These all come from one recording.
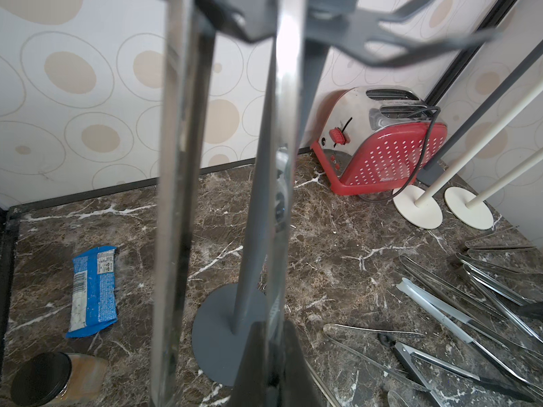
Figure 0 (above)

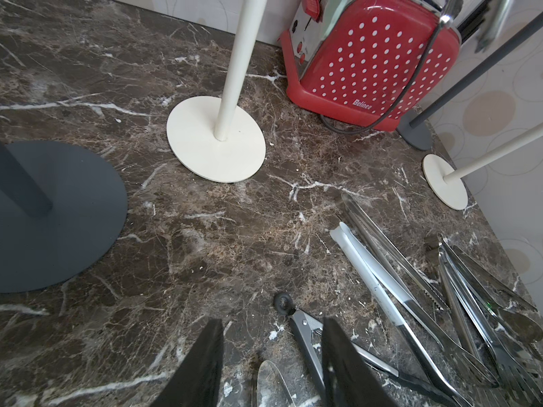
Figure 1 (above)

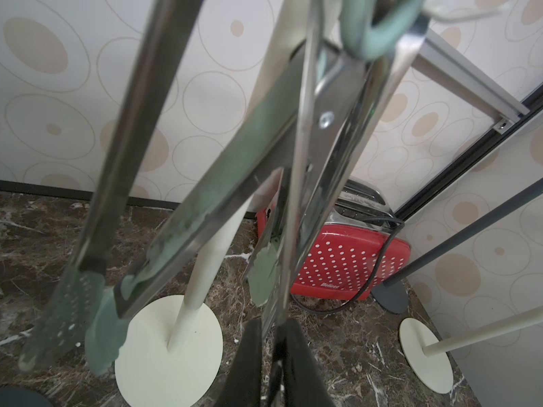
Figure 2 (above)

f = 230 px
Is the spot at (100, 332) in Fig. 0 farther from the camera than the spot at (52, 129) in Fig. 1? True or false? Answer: true
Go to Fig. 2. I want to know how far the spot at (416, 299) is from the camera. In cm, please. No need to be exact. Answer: 62 cm
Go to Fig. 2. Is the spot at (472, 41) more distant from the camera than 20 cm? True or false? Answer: true
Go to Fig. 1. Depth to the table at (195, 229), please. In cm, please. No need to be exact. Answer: 26 cm
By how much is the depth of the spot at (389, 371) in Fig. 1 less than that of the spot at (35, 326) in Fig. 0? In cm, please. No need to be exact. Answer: 6 cm
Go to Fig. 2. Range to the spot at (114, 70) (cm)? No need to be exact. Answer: 32 cm
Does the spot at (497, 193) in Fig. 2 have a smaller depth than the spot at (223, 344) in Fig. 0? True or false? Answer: false
